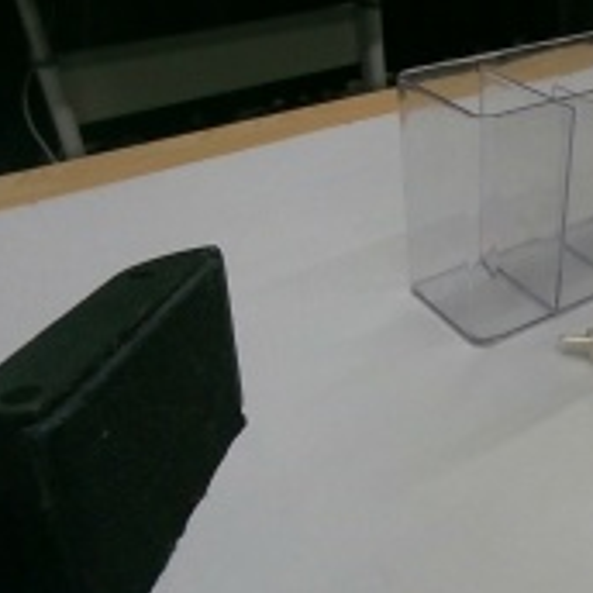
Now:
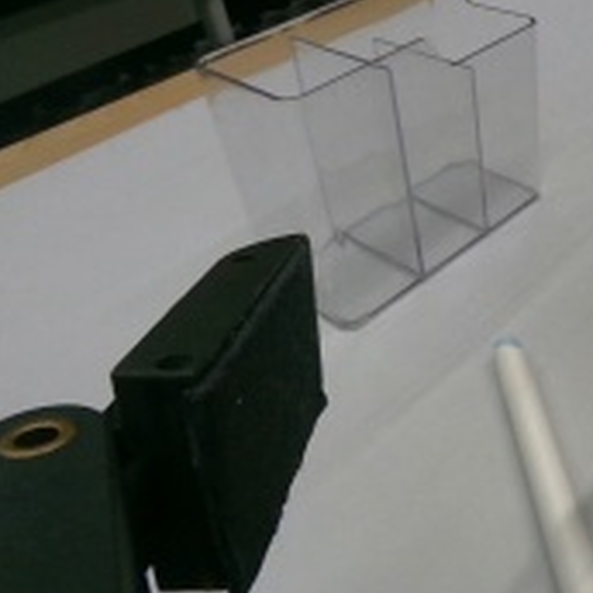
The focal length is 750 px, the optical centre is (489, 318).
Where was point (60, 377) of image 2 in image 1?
hidden
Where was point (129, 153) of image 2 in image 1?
[298, 156]
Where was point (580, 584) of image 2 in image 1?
out of view
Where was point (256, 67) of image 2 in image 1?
[448, 90]
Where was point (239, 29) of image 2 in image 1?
[391, 76]
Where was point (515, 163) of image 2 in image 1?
out of view
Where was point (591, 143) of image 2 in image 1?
out of view
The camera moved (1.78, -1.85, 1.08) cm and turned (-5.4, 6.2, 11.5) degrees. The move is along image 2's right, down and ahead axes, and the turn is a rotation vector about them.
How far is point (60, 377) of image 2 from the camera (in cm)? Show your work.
Match in image 1: hidden, so can't triangulate
Estimated depth ≈ 30.0 cm
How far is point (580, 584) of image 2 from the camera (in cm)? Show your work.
Match in image 1: out of view, so can't triangulate
Estimated depth ≈ 20.4 cm
